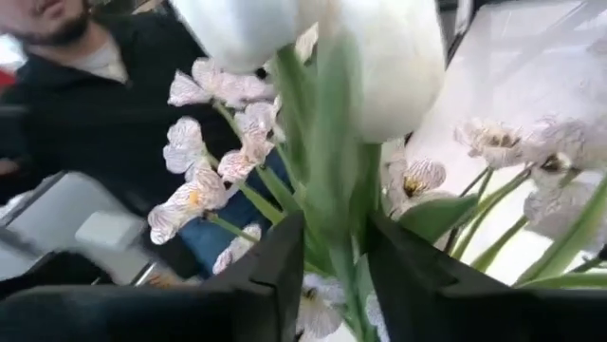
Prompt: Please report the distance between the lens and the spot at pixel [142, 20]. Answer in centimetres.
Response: 64.1 centimetres, roughly.

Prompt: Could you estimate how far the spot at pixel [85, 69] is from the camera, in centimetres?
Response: Around 58.2 centimetres.

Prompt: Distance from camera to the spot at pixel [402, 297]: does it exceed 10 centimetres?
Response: No.

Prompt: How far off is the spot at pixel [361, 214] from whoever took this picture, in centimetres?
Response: Looks like 10.4 centimetres.

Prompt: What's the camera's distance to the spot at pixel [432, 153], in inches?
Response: About 18.3 inches from the camera.

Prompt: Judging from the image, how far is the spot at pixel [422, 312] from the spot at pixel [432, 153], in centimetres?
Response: Estimated: 43.9 centimetres.

